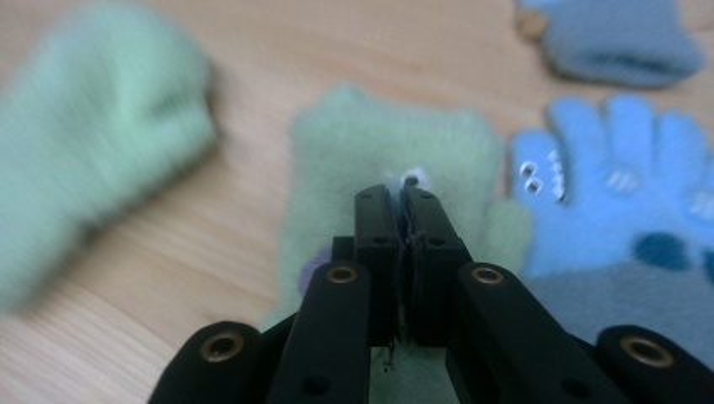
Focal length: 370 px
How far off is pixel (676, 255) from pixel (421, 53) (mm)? 128
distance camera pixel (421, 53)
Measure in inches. 6.9
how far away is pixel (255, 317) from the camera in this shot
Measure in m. 0.116
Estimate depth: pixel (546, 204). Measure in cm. 12.8
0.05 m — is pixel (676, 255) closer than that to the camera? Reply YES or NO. NO
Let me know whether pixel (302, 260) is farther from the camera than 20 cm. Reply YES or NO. NO
